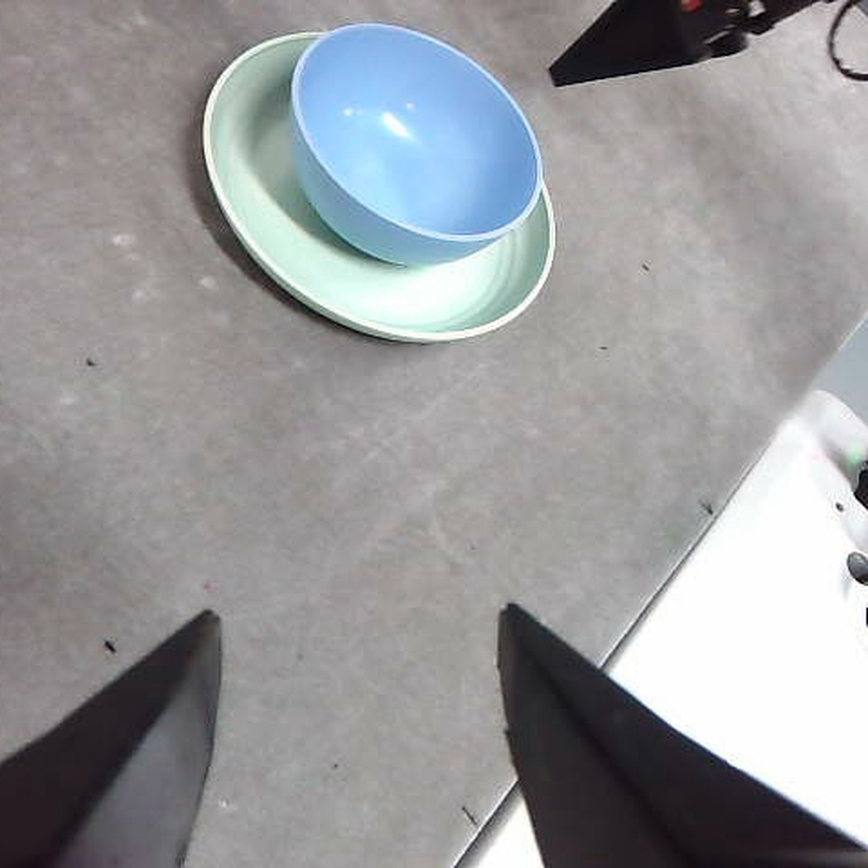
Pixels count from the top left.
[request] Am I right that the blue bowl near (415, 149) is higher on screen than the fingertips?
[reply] Yes
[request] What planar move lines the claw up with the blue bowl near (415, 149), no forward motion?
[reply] 2.9 centimeters right, 6.0 centimeters up
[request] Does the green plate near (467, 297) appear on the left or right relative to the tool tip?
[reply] Right
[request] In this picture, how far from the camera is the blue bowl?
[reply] Roughly 47.1 centimeters
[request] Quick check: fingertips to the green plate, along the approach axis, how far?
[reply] Roughly 34.6 centimeters
